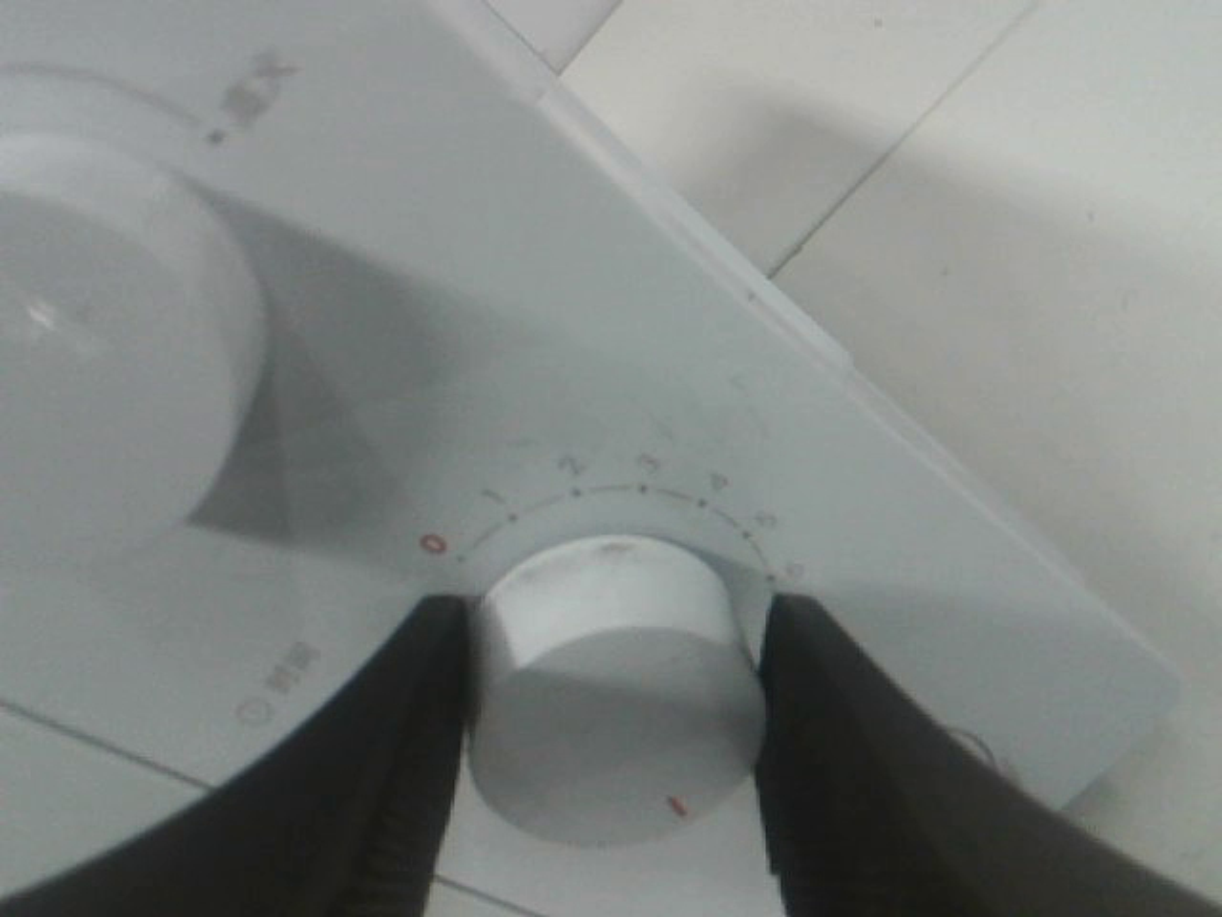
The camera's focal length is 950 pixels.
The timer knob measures 3.3 cm across.
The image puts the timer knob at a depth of 11.0 cm.
